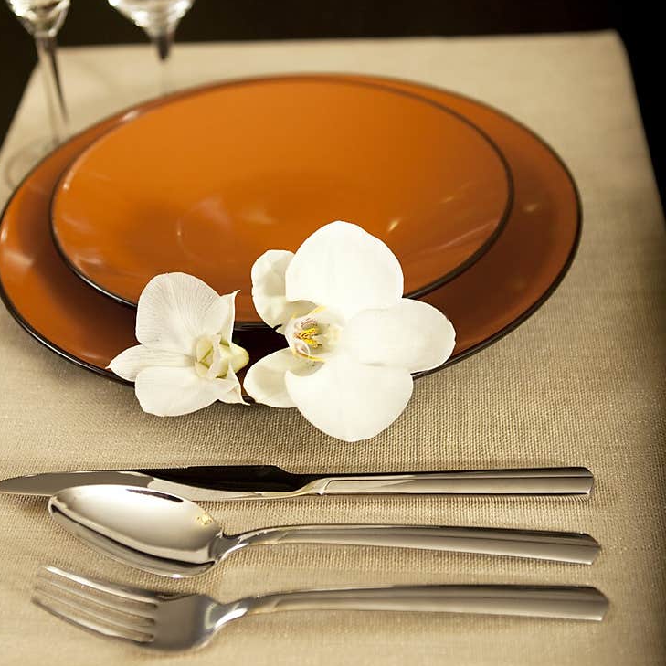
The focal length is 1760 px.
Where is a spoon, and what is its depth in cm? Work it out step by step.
Position in the image: (206, 539)
Opposite edges: (53, 516), (597, 550)
Size in pixels = √((597 - 53)² + (550 - 516)²) = 545 px
Physical size ≈ 20.1 cm
Distance = focal length × physical size / size in pixels = 1760 × 20.1 / 545 = 64.9 cm
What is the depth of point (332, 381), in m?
0.651
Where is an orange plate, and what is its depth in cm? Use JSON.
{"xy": [460, 299], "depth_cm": 73.3}
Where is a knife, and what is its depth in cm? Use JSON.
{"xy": [307, 484], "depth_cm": 67.0}
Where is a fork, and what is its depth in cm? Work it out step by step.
Position in the image: (210, 616)
Opposite edges: (43, 606), (607, 601)
Size in pixels = √((607 - 43)² + (606 - 601)²) = 564 px
Physical size ≈ 20.0 cm
Distance = focal length × physical size / size in pixels = 1760 × 20.0 / 564 = 62.4 cm
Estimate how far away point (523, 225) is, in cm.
77.6
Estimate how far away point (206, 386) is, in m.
0.664
